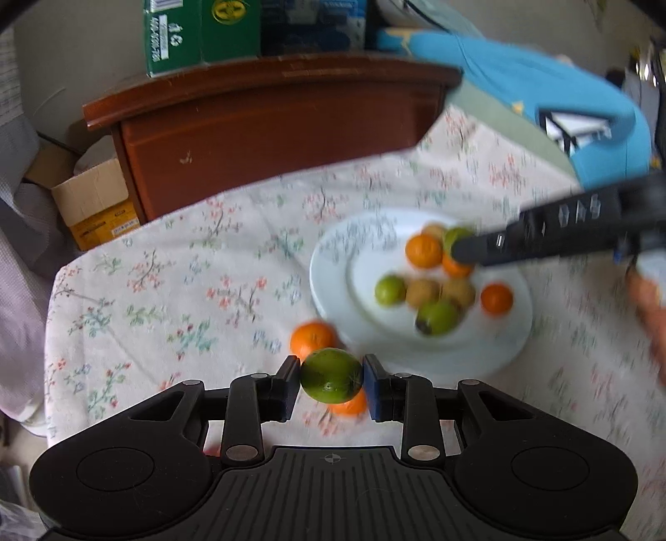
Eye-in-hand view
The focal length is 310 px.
Query: From this vantage point, how far off is pixel (346, 433)?
Result: 0.182 metres
Query: What's the depth of pixel (170, 112) in this frame?
Result: 0.243 metres
Query: I need to know if pixel (179, 110) is closer than 0.1 metres to the camera. (yes/no)
Result: no
Query: Estimate how far pixel (125, 271) lies from pixel (346, 433) in the physical scene.
Result: 0.264 metres
Query: Does the camera see pixel (509, 302) from a shorter distance than pixel (132, 254)? (yes/no)
Result: yes
Query: Would you say pixel (125, 271) or pixel (473, 413) is farther from the camera?
Result: pixel (125, 271)
Query: What distance is there between pixel (132, 254) and pixel (170, 112)?
Result: 0.154 metres
